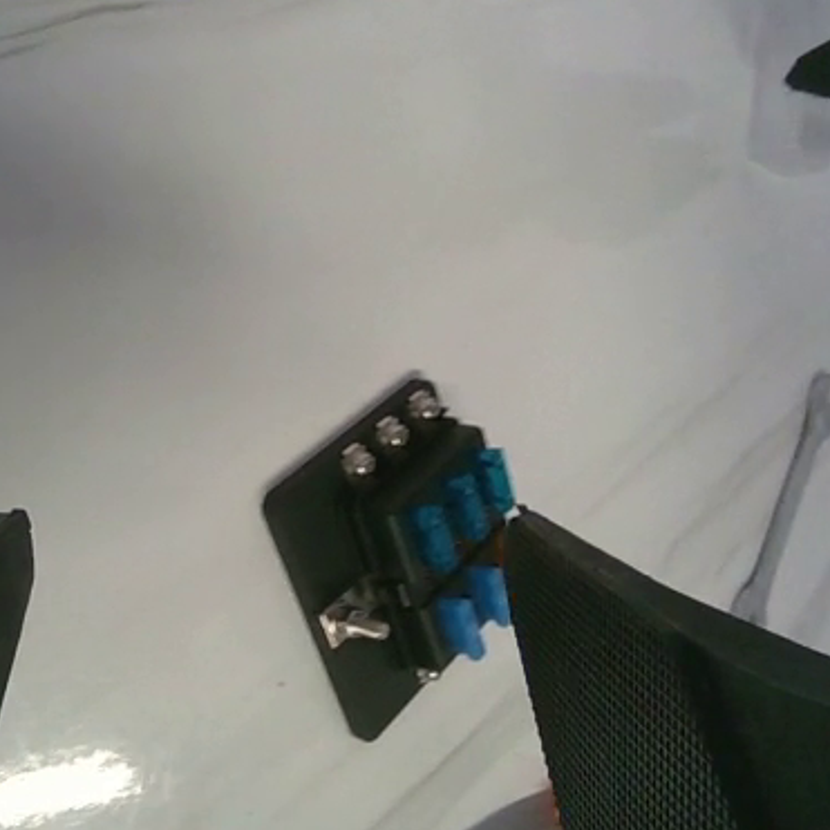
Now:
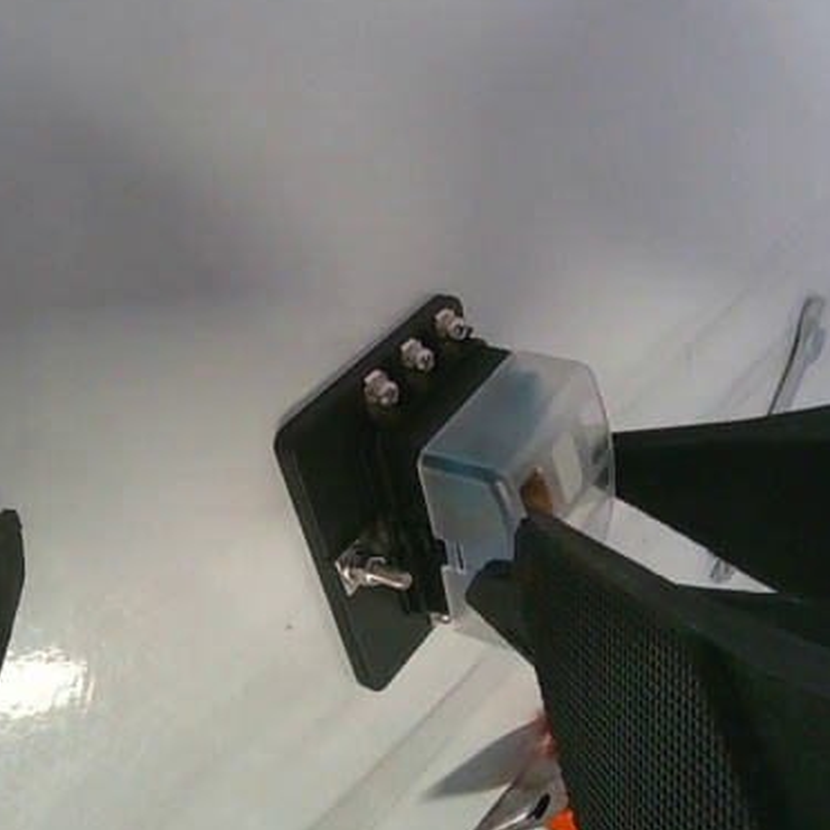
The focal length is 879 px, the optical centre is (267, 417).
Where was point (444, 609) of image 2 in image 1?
[430, 663]
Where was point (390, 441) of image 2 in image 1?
[368, 505]
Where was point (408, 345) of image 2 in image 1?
[384, 422]
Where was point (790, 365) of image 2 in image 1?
[802, 442]
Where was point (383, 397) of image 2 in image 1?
[360, 466]
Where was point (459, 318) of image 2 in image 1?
[432, 399]
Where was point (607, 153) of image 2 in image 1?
[573, 251]
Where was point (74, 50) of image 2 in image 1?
[73, 199]
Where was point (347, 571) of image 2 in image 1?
[333, 625]
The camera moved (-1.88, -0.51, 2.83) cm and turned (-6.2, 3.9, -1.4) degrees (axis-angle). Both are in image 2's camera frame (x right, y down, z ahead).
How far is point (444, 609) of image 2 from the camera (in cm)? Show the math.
In image 1: (430, 663)
Lens distortion: small
With the camera's turn undone = (430, 663) rotated by (6.2, -3.9, 1.4) degrees = (361, 564)
Shift in x = 361 - 444 = -83 px
Pixels from centre = 361 - 267 = 94 px
Depth = (focal length * move right - pixels from centre * move ahead) / shift = (879 * (-1.88) - 94 * 2.83) / (-83) = (-1652.52 - 266.02) / (-83) = -1918.54 / (-83) = 23.1 cm
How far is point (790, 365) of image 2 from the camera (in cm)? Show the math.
In image 1: (802, 442)
Lens distortion: small
With the camera's turn undone = (802, 442) rotated by (6.2, -3.9, 1.4) degrees = (724, 359)
Shift in x = 724 - 790 = -66 px
Pixels from centre = 724 - 267 = 457 px
Depth = (focal length * move right - pixels from centre * move ahead) / shift = (879 * (-1.88) - 457 * 2.83) / (-66) = (-1652.52 - 1293.31) / (-66) = -2945.83 / (-66) = 44.6 cm
